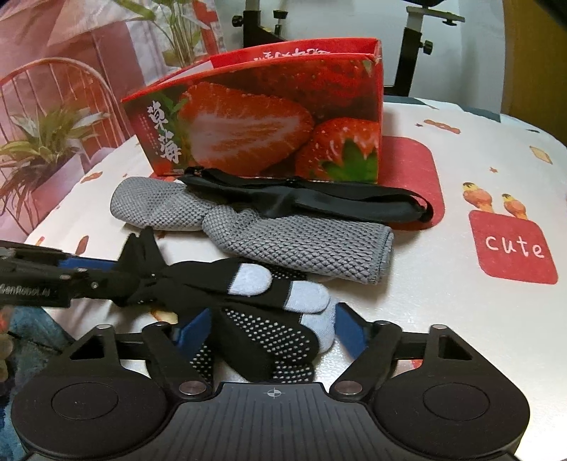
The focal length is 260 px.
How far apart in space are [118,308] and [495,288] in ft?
1.00

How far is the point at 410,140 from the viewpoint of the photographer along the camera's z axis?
0.29 metres

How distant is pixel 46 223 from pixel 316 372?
52.3 cm

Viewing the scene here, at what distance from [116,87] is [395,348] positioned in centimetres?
70.0

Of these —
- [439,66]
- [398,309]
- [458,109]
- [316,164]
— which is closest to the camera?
[398,309]

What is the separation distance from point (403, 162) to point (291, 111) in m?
0.14

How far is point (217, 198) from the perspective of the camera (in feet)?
0.76

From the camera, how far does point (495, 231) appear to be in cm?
17.2

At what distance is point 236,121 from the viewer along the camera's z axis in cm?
24.0

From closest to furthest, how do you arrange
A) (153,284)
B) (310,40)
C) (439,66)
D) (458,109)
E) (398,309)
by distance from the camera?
(398,309) → (153,284) → (310,40) → (458,109) → (439,66)

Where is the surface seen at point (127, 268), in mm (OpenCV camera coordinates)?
(-116, 16, 190)

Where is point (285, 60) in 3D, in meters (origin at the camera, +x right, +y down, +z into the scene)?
(0.012, -0.153, 0.176)

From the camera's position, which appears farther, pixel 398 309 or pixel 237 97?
pixel 237 97

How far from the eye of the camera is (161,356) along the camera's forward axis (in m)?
0.07

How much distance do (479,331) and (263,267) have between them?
15.8 centimetres

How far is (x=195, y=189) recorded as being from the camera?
245 mm

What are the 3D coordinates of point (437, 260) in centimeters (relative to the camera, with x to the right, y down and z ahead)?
(12.5, 0.9, 17.0)

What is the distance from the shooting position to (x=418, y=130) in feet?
1.01

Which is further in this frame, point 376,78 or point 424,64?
point 424,64

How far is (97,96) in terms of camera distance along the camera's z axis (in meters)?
0.43

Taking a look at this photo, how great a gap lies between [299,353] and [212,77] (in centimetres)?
24.0

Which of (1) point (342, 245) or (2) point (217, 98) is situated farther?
(2) point (217, 98)

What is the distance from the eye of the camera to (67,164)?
1.355 ft
